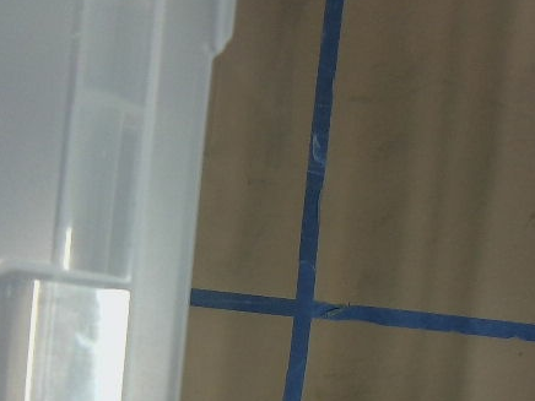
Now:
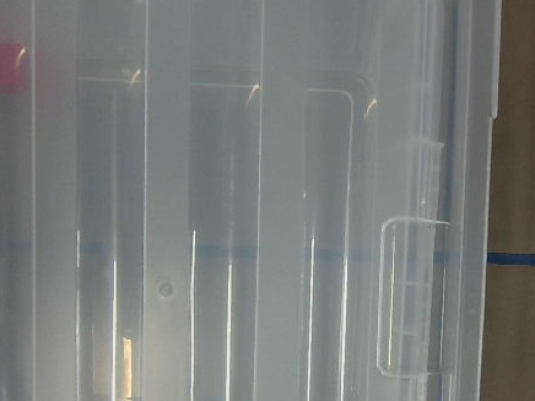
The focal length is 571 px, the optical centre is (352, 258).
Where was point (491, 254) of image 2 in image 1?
[365, 309]
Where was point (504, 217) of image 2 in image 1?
[393, 254]
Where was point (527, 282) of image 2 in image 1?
[419, 354]
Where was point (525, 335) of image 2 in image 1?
out of view
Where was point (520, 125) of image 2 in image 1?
[426, 119]
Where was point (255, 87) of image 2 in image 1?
out of view
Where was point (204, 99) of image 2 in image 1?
out of view
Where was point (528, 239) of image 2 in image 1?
[425, 290]
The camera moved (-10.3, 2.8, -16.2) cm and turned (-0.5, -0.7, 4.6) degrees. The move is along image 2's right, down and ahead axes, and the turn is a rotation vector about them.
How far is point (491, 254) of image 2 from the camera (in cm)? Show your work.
Same point in image 1: (365, 309)
Lens distortion: small
Without the rotation = (365, 309) rotated by (0.5, 0.7, -4.6) degrees = (376, 303)
Parallax in x = 376 - 491 = -115 px
Pixels from centre = 376 - 352 = 24 px
Depth = (focal length * move right - pixels from centre * move ahead) / parallax = (571 * (-10.3) - 24 * (-16.2)) / (-115) = (-5881.3 - (-388.8)) / (-115) = -5492.5 / (-115) = 47.8 cm
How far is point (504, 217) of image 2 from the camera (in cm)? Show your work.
Same point in image 1: (393, 254)
Lens distortion: small
Without the rotation = (393, 254) rotated by (0.5, 0.7, -4.6) degrees = (399, 245)
Parallax in x = 399 - 504 = -105 px
Pixels from centre = 399 - 352 = 47 px
Depth = (focal length * move right - pixels from centre * move ahead) / parallax = (571 * (-10.3) - 47 * (-16.2)) / (-105) = (-5881.3 - (-761.4)) / (-105) = -5119.9 / (-105) = 48.8 cm
